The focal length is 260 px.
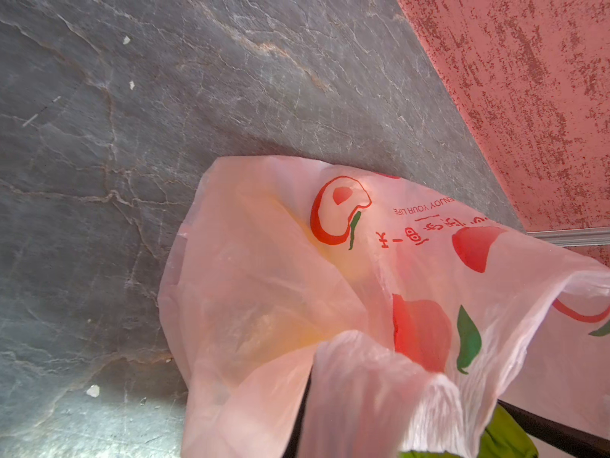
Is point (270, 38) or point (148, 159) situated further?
point (270, 38)

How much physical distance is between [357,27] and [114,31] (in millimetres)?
277

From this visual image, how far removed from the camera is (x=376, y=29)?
0.357m

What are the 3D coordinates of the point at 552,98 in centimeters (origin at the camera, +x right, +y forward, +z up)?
(44.8, 42.7, 22.1)

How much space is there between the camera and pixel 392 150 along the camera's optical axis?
0.353m

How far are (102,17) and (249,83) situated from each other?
101 millimetres

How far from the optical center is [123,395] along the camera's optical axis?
0.555ft

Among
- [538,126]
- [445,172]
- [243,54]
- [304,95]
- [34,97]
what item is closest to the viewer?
[34,97]

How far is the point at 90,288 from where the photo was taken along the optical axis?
6.53 inches

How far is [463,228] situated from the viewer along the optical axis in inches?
6.75

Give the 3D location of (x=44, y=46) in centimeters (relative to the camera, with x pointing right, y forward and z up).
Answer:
(-15.2, 16.4, 10.0)

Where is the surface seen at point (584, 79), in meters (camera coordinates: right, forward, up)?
(0.463, 0.386, 0.231)

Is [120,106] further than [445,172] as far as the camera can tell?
No

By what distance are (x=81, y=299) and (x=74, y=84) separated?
12.2 centimetres

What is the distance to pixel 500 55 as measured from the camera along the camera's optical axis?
41.3 centimetres

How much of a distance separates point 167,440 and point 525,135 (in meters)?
0.713

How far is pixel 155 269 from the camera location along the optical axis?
0.185m

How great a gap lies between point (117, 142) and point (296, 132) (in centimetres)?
14.5

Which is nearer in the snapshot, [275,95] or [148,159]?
[148,159]

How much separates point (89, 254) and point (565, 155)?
774 mm

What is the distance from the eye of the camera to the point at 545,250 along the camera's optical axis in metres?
0.143

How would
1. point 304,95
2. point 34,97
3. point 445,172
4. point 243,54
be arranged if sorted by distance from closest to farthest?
1. point 34,97
2. point 243,54
3. point 304,95
4. point 445,172

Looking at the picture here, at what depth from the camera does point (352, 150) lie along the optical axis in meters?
0.306
